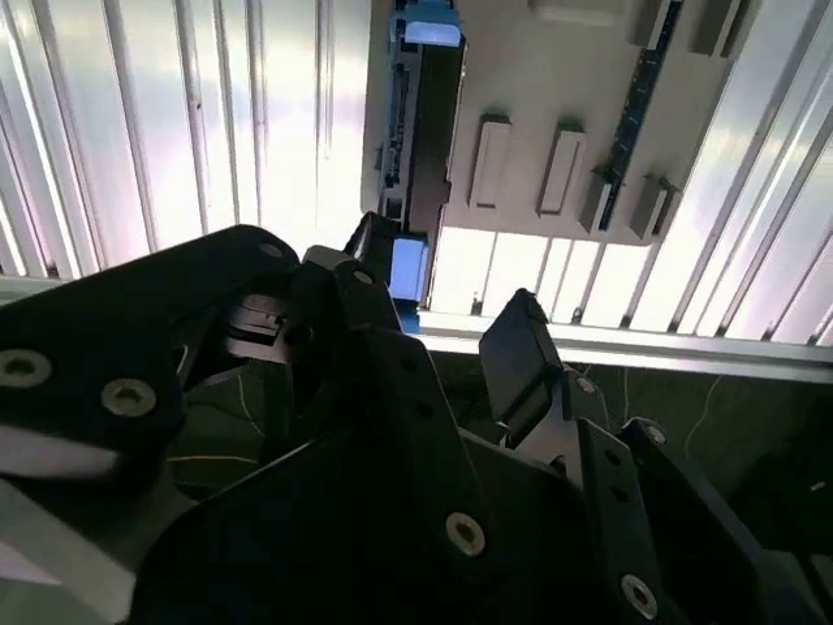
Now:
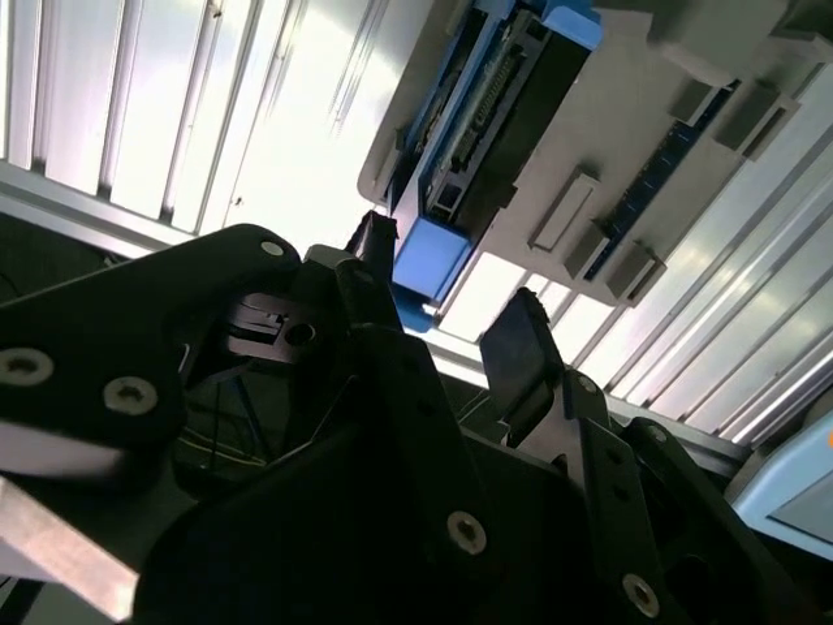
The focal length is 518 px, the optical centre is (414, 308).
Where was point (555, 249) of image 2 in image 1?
[563, 210]
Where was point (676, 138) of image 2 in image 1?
[645, 65]
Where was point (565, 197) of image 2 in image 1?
[555, 157]
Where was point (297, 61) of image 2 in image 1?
[275, 120]
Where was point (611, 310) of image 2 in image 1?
[647, 247]
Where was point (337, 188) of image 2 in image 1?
[346, 216]
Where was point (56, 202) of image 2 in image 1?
hidden
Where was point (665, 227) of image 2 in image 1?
[671, 152]
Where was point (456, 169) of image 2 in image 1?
[390, 184]
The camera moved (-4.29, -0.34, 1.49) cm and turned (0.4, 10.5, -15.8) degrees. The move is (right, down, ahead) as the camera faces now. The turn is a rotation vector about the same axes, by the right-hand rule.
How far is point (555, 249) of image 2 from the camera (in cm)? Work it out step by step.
Same point in image 1: (563, 210)
Lens distortion: small
Corrected for the turn = (563, 210) rotated by (-0.4, -10.5, 15.8) degrees = (485, 247)
Disparity in x = 485 - 555 = -70 px
Pixels from centre = 485 - 414 = 71 px
Depth = (focal length * move right - pixels from centre * move ahead) / disparity = (518 * (-4.29) - 71 * 1.49) / (-70) = (-2222.22 - 105.79) / (-70) = -2328.01 / (-70) = 33.3 cm
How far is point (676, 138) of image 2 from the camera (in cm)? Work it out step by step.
Same point in image 1: (645, 65)
Lens distortion: small
Corrected for the turn = (645, 65) rotated by (-0.4, -10.5, 15.8) degrees = (591, 141)
Disparity in x = 591 - 676 = -85 px
Pixels from centre = 591 - 414 = 177 px
Depth = (focal length * move right - pixels from centre * move ahead) / disparity = (518 * (-4.29) - 177 * 1.49) / (-85) = (-2222.22 - 263.73) / (-85) = -2485.95 / (-85) = 29.2 cm
